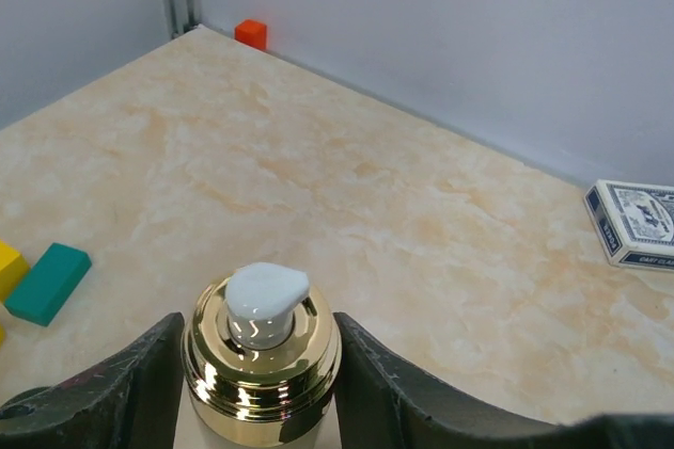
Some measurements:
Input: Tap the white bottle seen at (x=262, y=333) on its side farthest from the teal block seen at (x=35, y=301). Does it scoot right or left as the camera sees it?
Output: Left
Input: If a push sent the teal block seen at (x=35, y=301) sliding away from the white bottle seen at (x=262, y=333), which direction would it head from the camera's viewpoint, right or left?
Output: Left
